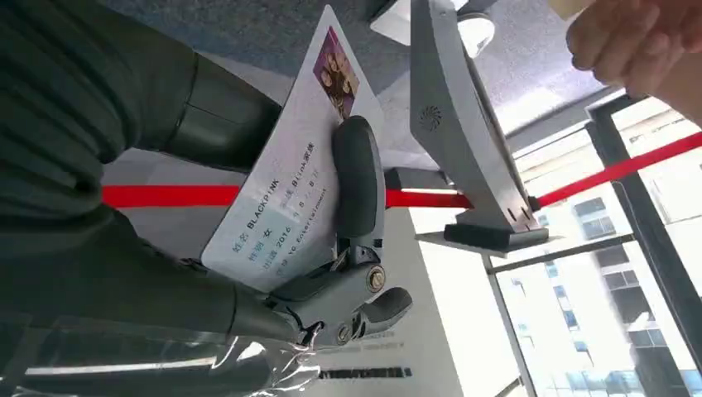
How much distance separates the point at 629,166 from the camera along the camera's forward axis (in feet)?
4.012
